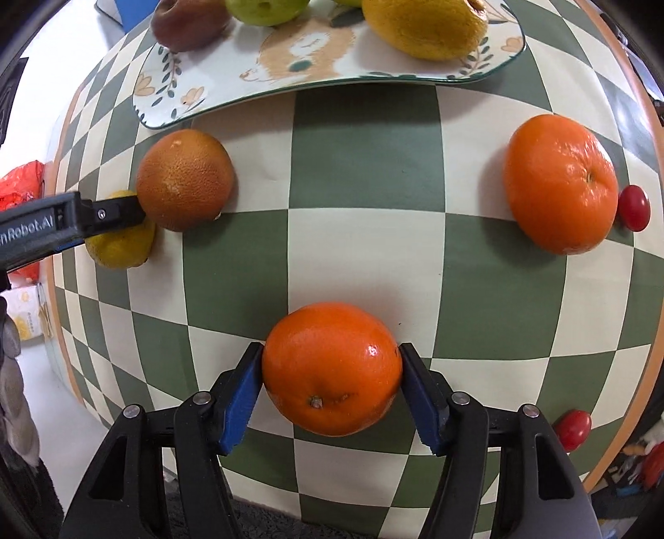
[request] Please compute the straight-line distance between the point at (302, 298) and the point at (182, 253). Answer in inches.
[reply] 3.5 inches
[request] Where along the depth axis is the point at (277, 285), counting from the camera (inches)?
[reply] 5.4 inches
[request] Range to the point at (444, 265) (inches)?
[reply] 4.5 inches
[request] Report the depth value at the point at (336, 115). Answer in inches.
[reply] 4.5 inches
